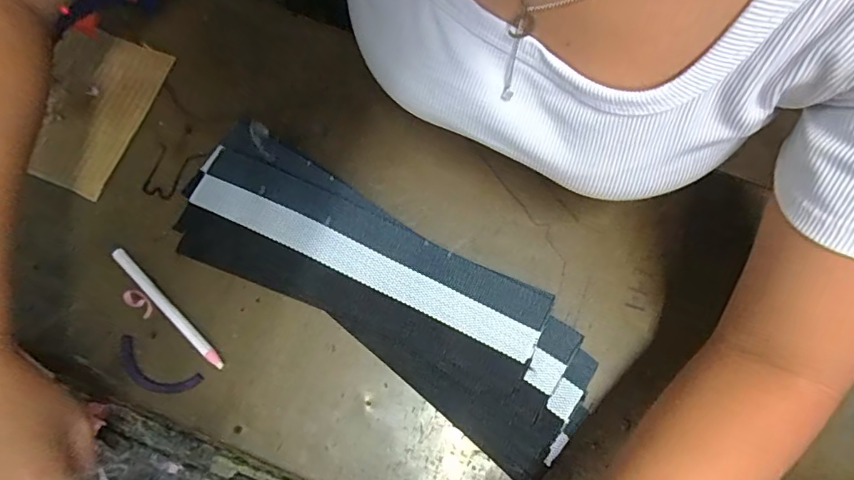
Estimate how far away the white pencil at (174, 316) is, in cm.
37.6
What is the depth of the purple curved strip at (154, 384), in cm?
36.9
